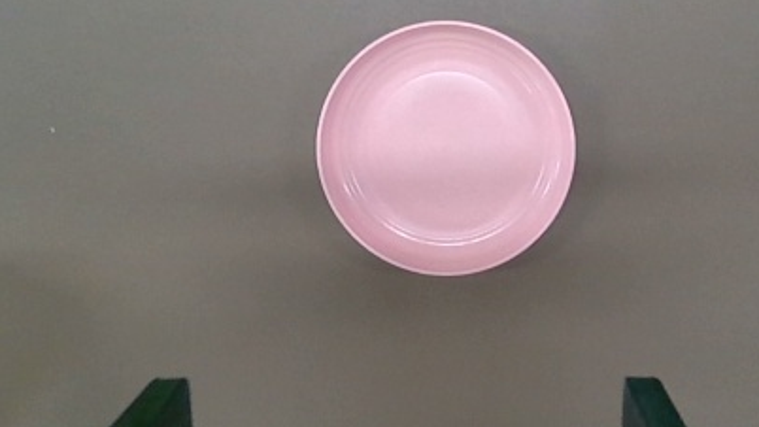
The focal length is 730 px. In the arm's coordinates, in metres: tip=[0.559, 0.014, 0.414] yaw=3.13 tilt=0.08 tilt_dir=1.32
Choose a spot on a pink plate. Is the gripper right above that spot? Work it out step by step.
Pink plate: pixel (446, 136)
Spot straight below the gripper: (452, 111)
Offset right in the image ~ -0.005 m
Offset up in the image ~ -0.021 m
Image right, in the arm's axes = (cos(yaw), sin(yaw)) = (cos(3.13), sin(3.13)) = (-1.000, 0.012)
Image up, in the arm's axes = (-sin(yaw), cos(yaw)) = (-0.012, -1.000)
Move = offset right * image right + offset up * image up = -0.005 * (-1.000, 0.012) + (-0.021) * (-0.012, -1.000) = (0.005, 0.021) m
Target = tip + move = (0.559, 0.014) + (0.005, 0.021) = (0.564, 0.035) m
Length of the move = sqrt(0.005**2 + 0.021**2) = 0.022 m
Lined up (within 0.02 m)? 0.022 >= 0.02, so no
